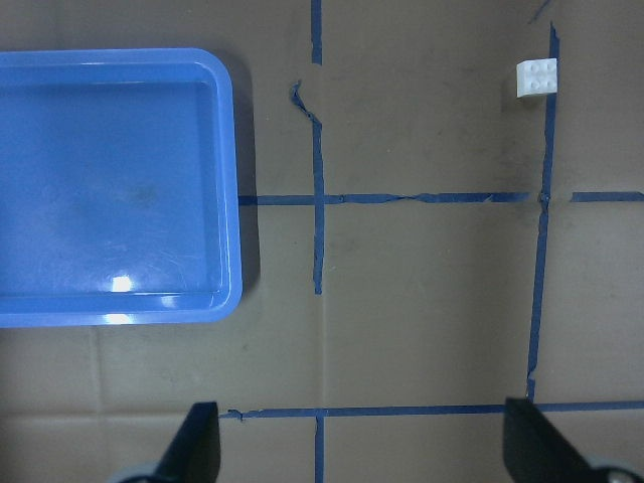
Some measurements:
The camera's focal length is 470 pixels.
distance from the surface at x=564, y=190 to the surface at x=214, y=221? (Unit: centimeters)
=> 36.9
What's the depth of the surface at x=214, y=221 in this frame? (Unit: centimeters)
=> 48.7
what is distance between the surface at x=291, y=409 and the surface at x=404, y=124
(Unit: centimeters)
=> 33.4
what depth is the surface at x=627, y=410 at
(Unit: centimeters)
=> 53.3
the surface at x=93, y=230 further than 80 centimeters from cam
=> no
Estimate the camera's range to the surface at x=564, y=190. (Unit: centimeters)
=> 49.0
